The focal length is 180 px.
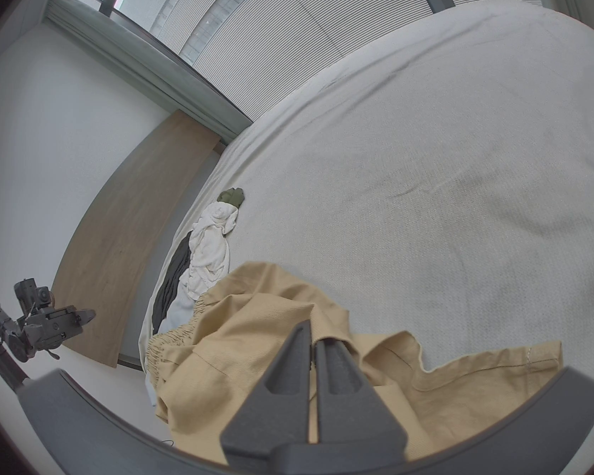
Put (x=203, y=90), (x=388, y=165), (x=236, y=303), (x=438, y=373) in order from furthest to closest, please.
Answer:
(x=203, y=90) → (x=236, y=303) → (x=388, y=165) → (x=438, y=373)

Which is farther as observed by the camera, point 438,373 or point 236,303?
point 236,303

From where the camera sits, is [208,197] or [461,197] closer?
[461,197]

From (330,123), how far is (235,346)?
15.15 inches

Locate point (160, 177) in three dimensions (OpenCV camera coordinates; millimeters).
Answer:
(-779, -327, 878)

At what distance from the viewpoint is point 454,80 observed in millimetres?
152

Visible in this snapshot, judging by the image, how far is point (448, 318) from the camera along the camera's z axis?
91mm

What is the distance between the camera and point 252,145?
0.70 metres

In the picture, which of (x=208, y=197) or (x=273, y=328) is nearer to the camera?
(x=273, y=328)

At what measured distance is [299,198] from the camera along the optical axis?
0.28 meters

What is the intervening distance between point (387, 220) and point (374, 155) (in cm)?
9.9

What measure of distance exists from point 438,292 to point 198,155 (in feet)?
4.43

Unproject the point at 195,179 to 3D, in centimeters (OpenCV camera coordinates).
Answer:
(-65.8, -36.4, 107.4)

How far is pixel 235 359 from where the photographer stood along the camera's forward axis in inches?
4.33

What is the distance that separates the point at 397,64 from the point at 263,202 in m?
0.43

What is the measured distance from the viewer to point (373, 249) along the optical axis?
6.15 inches

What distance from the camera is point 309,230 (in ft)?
0.75

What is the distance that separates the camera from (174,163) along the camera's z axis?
0.95 metres

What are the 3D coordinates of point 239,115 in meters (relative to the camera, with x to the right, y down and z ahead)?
(-0.398, -0.800, 1.060)

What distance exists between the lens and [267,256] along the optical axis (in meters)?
0.27

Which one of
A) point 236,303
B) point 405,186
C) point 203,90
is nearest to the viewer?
point 405,186

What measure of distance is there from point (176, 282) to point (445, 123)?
611 mm

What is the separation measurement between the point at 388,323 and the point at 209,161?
141.0 cm
